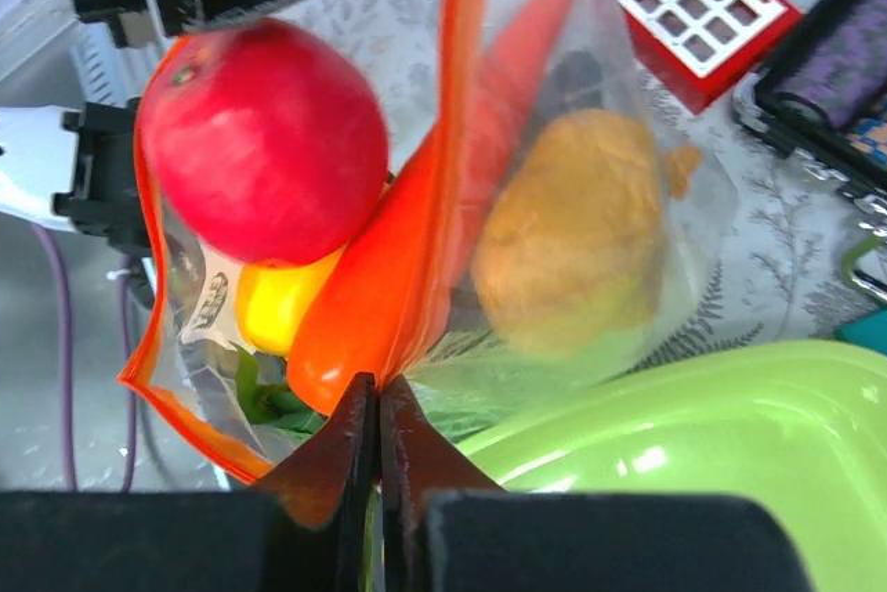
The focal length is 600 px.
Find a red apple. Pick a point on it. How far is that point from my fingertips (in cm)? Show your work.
Where the fingertips would meet: pixel (379, 382), depth ~ 14.9 cm
Red apple: pixel (265, 141), depth ~ 17.2 cm
Forward = object depth - fingertip depth = 17.2 - 14.9 = 2.3 cm
Right of the fingertips ~ -3.3 cm
Down from the fingertips ~ -6.6 cm
Straight-line distance = sqrt(forward**2 + right**2 + down**2) = sqrt(2.3**2 + (-3.3)**2 + (-6.6)**2) = 7.7 cm
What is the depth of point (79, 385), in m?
0.51
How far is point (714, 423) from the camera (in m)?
0.33
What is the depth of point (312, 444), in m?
0.10
